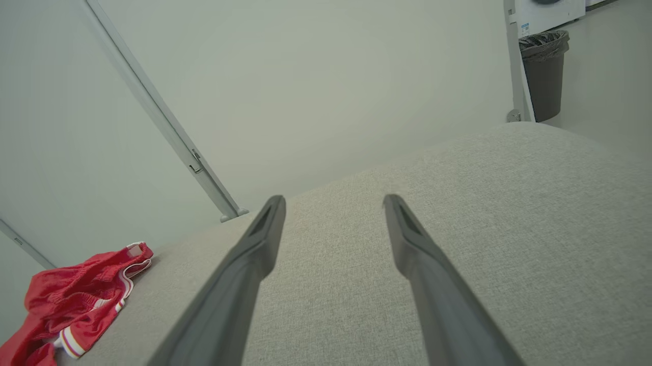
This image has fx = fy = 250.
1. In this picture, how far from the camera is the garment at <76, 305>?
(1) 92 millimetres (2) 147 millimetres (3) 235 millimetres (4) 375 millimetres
(4) 375 millimetres
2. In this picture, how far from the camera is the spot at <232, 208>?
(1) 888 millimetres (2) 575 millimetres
(1) 888 millimetres
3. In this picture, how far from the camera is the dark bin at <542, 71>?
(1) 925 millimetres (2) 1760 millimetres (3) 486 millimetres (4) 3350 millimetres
(1) 925 millimetres
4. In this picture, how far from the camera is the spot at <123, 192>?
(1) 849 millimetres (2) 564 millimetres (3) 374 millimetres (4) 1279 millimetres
(1) 849 millimetres
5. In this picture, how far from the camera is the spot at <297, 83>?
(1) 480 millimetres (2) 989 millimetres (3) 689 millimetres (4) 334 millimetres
(3) 689 millimetres
